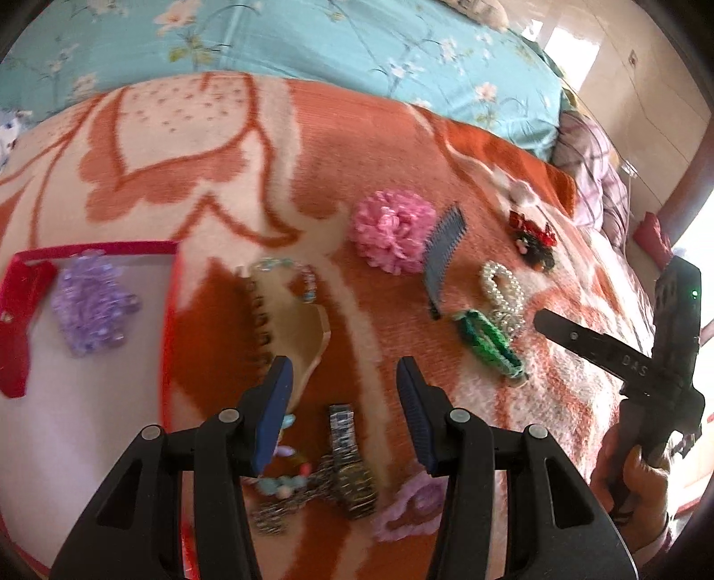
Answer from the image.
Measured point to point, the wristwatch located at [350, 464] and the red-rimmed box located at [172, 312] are 16 cm apart.
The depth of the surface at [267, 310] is 19 cm.
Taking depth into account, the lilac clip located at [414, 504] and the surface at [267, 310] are 17 cm apart.
